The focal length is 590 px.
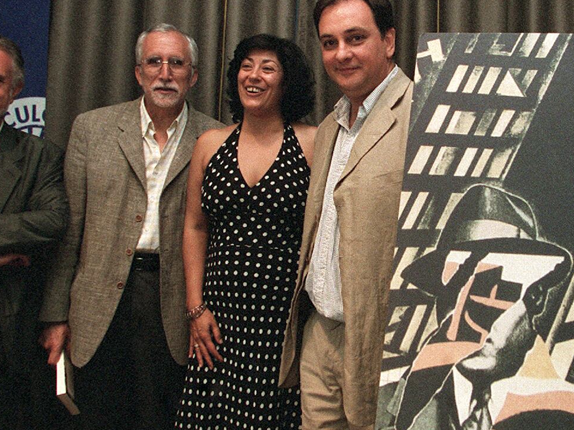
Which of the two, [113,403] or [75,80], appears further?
[75,80]

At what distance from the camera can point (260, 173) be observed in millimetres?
1806

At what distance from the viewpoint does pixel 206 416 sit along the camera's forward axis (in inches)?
70.1

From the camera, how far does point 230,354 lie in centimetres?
177

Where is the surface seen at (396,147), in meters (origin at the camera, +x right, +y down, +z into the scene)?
(0.28, -0.17, 1.45)

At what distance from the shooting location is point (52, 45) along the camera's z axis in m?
2.50

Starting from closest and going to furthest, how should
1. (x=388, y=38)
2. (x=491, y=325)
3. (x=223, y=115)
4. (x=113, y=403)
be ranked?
(x=491, y=325) < (x=388, y=38) < (x=113, y=403) < (x=223, y=115)

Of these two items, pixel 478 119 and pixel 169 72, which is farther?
pixel 169 72

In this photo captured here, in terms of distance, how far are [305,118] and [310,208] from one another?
0.79 m

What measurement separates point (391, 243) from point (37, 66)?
167 centimetres

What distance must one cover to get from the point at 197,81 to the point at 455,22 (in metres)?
1.06

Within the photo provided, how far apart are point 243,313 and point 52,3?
1645mm

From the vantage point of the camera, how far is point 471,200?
1107 mm

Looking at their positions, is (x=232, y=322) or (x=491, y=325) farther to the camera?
(x=232, y=322)

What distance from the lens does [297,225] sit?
1.79m

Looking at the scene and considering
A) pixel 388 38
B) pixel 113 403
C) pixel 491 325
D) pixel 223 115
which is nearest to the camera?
pixel 491 325

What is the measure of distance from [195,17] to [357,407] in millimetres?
1733

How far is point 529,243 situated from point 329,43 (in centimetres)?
84

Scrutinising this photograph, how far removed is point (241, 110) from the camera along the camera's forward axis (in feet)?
6.63

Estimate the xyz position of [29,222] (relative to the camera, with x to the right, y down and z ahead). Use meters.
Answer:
(-0.76, 0.02, 1.81)

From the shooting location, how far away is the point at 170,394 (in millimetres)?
2094

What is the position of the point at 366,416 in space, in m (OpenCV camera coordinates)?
(0.19, 0.48, 1.40)

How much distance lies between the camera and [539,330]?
1018 mm
